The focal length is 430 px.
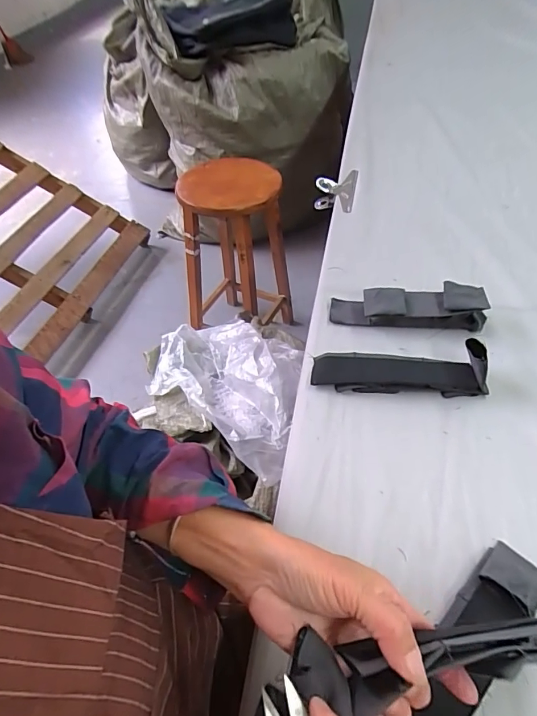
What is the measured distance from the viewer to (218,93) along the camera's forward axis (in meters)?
1.57

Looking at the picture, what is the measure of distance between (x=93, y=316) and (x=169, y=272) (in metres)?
0.36

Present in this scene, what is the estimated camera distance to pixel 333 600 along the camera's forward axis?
0.25 m

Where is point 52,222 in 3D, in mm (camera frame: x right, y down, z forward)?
(-962, -605, 1903)

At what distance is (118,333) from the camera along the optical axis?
5.515 ft

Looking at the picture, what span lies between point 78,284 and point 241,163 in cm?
83.4

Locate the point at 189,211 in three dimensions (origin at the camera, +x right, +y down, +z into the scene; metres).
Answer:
(-0.208, -0.386, 1.126)

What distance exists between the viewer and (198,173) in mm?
1194

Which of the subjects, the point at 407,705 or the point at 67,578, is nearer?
the point at 67,578

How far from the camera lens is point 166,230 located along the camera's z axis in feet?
6.70

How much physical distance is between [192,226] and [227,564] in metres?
1.03

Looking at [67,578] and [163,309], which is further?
[163,309]

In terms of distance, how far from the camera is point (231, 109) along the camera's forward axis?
5.023 feet

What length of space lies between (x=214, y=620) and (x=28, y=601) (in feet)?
0.80

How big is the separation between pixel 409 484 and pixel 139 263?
1.74m

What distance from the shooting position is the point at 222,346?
3.323ft

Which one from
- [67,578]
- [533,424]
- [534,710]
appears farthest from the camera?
[533,424]

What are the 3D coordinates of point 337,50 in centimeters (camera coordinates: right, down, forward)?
(26.6, -119.1, 165.4)

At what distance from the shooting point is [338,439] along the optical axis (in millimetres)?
455

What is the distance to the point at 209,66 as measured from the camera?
160.1 cm

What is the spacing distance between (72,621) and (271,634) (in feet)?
0.41

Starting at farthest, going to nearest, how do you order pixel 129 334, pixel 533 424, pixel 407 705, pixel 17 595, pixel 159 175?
1. pixel 159 175
2. pixel 129 334
3. pixel 533 424
4. pixel 407 705
5. pixel 17 595

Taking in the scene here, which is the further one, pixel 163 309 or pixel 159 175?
pixel 159 175
